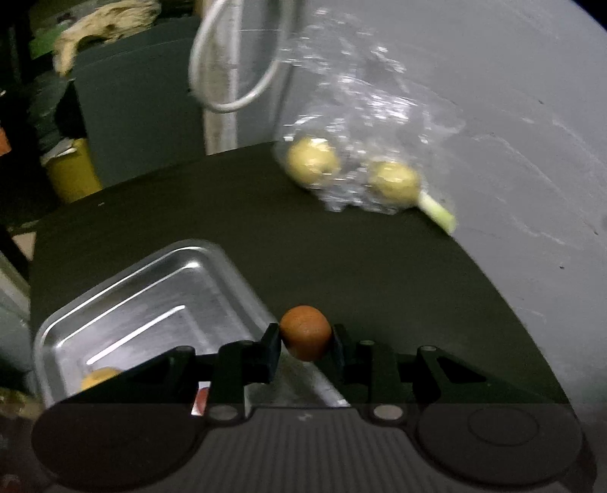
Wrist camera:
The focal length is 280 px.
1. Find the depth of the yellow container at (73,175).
That's 102.2 cm.
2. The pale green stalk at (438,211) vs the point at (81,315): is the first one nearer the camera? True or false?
false
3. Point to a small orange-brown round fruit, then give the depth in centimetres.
(306,337), 13.4 cm
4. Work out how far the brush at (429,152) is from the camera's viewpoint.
This image doesn't seem to have a brush in it.
